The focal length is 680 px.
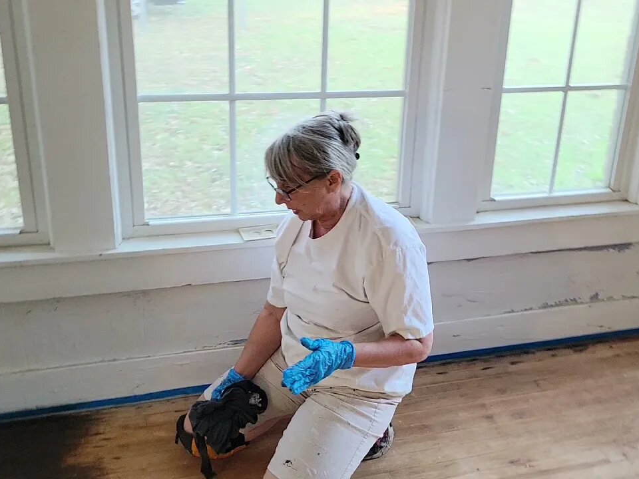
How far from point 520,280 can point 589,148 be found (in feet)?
1.86

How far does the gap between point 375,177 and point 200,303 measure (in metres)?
0.73

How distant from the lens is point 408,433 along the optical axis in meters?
2.17

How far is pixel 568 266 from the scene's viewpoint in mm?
2601

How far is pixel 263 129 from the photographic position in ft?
7.05

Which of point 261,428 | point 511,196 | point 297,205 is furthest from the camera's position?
point 511,196

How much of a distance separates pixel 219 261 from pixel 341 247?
55 centimetres

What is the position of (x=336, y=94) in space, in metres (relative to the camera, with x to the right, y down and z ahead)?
(0.05, -0.47, 2.17)

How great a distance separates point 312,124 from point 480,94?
0.80m

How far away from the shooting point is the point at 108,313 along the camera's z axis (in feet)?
7.05

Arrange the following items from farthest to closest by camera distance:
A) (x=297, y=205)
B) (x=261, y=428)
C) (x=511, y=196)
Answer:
(x=511, y=196) → (x=261, y=428) → (x=297, y=205)

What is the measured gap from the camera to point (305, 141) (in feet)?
5.31

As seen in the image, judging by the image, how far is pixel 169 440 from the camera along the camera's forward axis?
211cm

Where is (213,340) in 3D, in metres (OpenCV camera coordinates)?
(-0.35, 0.34, 2.29)

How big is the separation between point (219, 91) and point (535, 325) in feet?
4.93

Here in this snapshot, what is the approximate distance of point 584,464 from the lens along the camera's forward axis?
2.04 meters

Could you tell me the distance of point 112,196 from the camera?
200 centimetres

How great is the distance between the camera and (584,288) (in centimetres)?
266

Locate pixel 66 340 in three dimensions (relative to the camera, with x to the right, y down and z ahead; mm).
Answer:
(-785, 315, 2149)

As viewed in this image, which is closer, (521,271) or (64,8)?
(64,8)

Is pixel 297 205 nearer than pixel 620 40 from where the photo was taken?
Yes

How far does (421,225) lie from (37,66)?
49.7 inches
